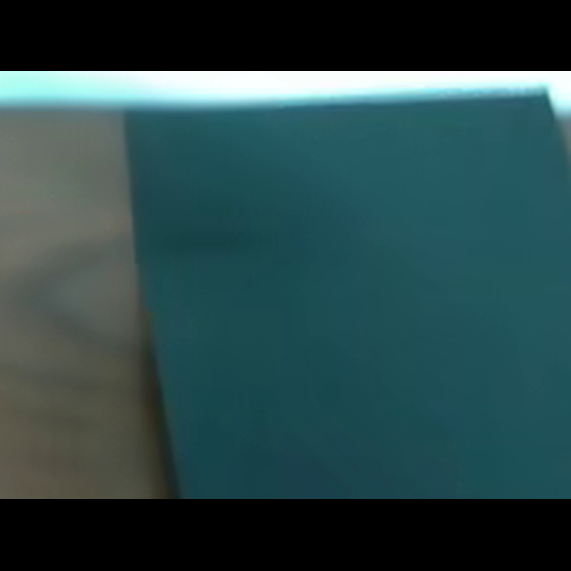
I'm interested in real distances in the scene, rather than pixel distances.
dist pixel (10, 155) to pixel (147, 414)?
13.9 cm or so.
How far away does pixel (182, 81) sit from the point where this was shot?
That's 45.7 cm.
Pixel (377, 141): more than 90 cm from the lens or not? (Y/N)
N
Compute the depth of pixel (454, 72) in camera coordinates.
I'd estimate 47.7 cm.
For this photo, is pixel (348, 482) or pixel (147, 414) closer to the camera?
Pixel (348, 482), it seems.
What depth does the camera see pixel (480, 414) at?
Roughly 31.7 cm from the viewpoint.
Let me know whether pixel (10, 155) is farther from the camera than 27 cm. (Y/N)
Y
